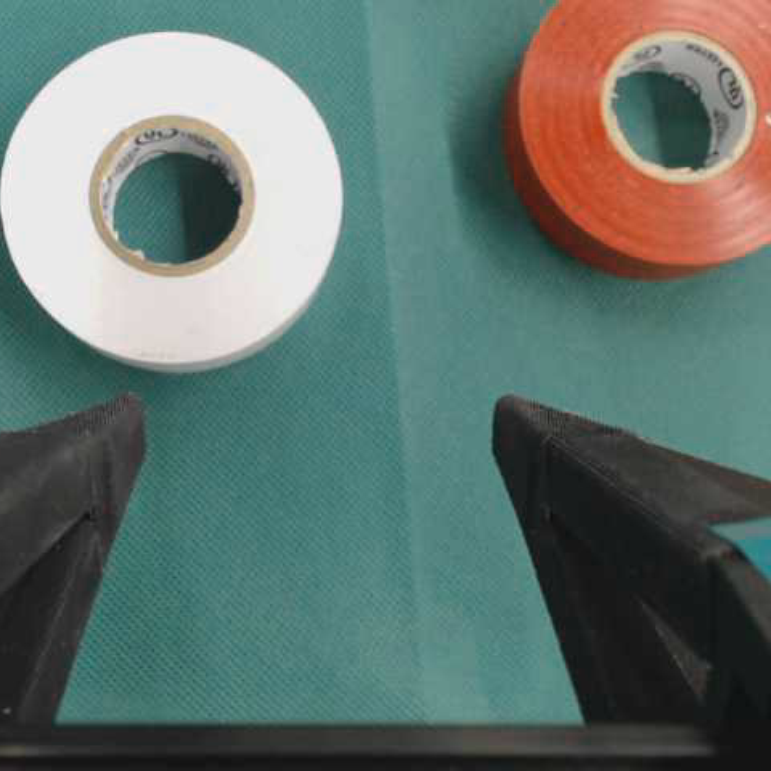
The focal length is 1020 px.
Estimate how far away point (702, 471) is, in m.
0.12
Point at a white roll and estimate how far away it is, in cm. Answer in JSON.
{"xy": [145, 97], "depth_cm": 22.9}
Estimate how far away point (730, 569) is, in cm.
9.0
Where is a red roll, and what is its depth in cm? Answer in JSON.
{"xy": [635, 217], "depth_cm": 23.0}
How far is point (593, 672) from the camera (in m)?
0.13
